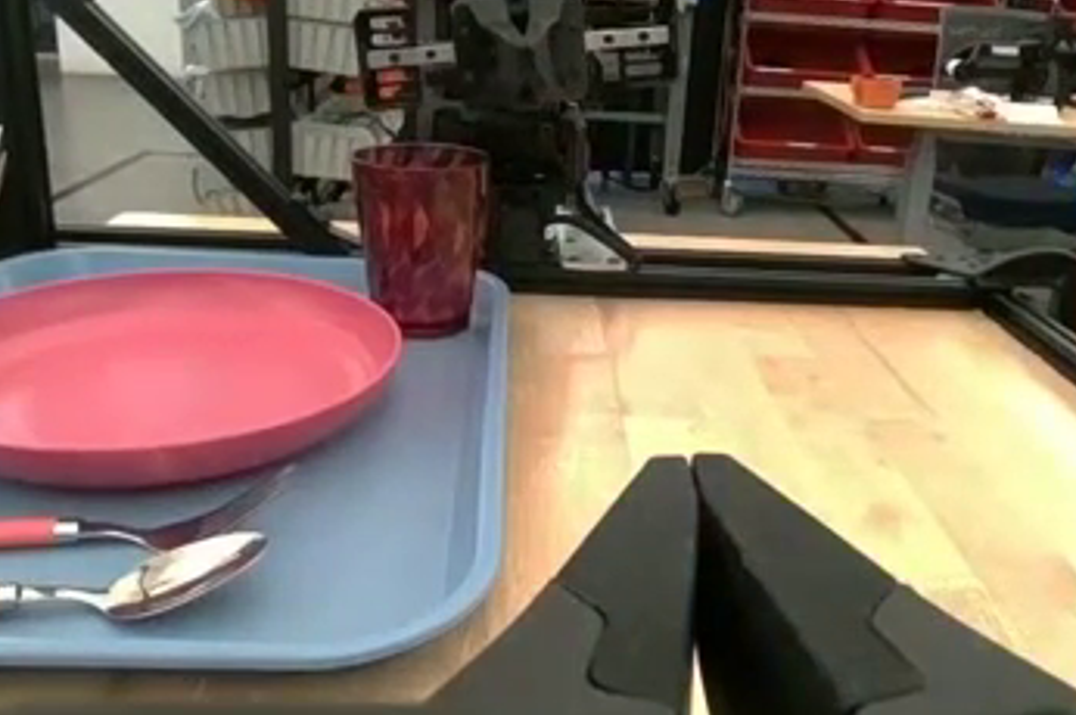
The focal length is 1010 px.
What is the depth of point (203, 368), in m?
0.560
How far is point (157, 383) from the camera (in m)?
0.540
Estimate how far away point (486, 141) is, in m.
0.708
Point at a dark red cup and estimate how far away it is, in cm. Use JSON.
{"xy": [418, 181], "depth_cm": 60.1}
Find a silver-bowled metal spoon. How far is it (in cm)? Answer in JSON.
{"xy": [191, 570], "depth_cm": 36.4}
